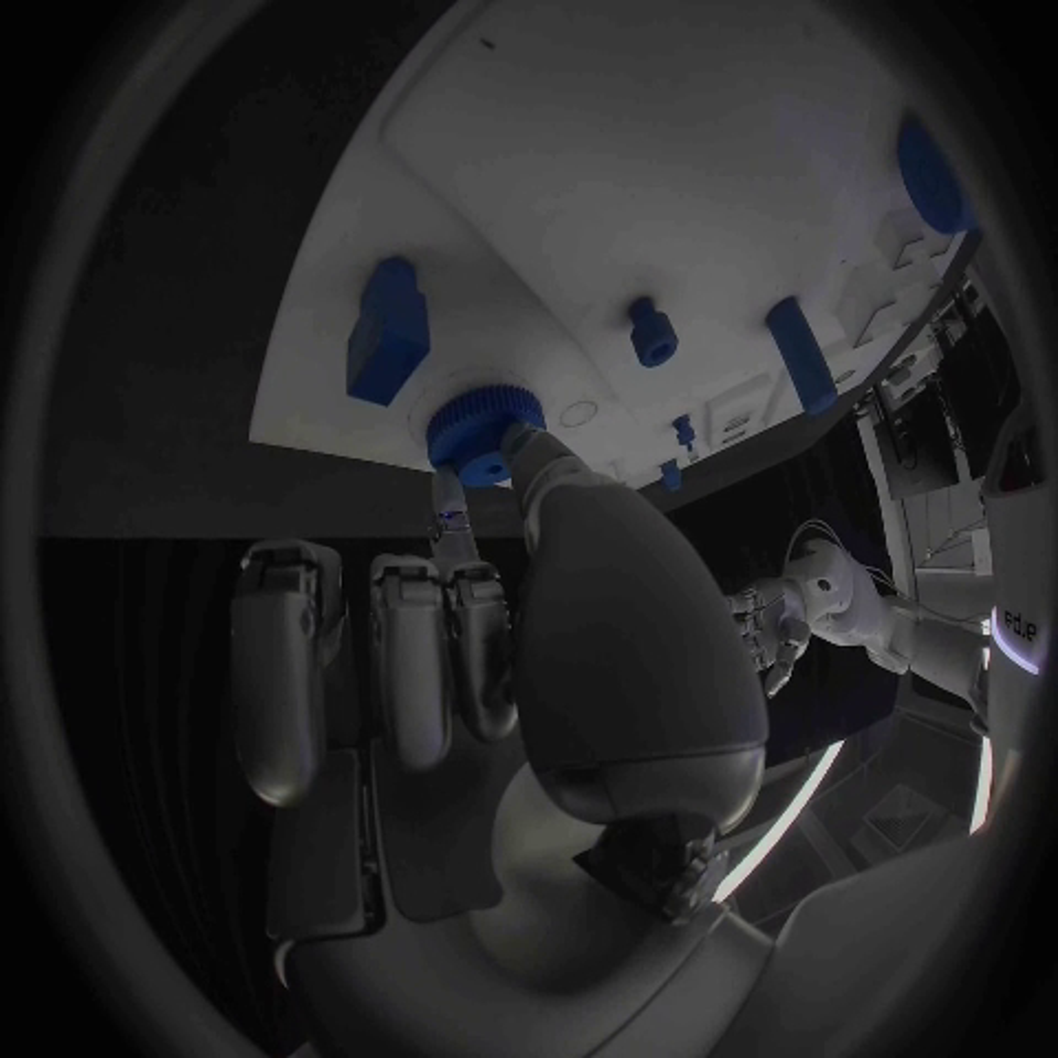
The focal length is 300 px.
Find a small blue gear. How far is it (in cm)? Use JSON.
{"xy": [468, 430], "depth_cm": 12.9}
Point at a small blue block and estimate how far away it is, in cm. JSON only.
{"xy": [391, 336], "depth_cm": 5.5}
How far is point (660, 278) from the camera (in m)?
0.070
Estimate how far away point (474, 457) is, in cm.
13.9
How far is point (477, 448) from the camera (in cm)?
13.8
